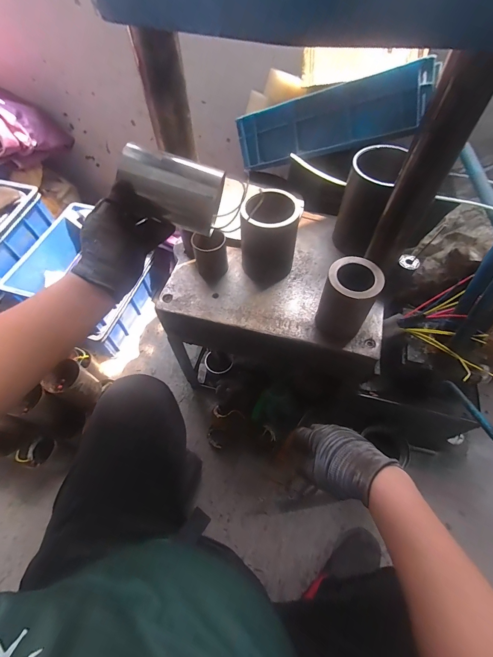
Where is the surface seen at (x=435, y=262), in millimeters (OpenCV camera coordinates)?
(443, -154, 721)

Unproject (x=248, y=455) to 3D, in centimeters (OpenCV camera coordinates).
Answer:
(0.7, 36.5, 88.1)

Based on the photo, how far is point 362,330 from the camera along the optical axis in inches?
23.70

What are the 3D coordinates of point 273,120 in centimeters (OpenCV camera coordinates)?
(6.5, -49.7, 73.2)

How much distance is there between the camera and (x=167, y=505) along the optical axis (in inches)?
22.37

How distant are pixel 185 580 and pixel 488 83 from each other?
2.128 ft

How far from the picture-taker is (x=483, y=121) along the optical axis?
91.7cm

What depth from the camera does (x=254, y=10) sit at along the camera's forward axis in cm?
29.5

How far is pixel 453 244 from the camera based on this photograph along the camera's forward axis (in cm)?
70.9

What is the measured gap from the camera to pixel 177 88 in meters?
0.444

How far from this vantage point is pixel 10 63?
100.4 centimetres

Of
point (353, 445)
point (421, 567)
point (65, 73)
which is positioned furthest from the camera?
point (65, 73)

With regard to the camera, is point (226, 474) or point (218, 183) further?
point (226, 474)

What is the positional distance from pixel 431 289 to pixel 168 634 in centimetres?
77.3

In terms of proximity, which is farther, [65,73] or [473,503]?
[65,73]

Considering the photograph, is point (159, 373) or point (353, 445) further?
point (159, 373)

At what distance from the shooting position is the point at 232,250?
0.726 m

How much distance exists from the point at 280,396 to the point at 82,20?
123.8 cm

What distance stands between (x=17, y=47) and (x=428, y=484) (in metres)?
1.830

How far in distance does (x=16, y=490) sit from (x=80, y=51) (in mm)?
1317

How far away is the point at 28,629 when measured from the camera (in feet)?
0.694

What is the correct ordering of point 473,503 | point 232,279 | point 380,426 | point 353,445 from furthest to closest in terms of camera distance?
point 473,503 > point 380,426 > point 232,279 > point 353,445

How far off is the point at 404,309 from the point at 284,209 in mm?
406
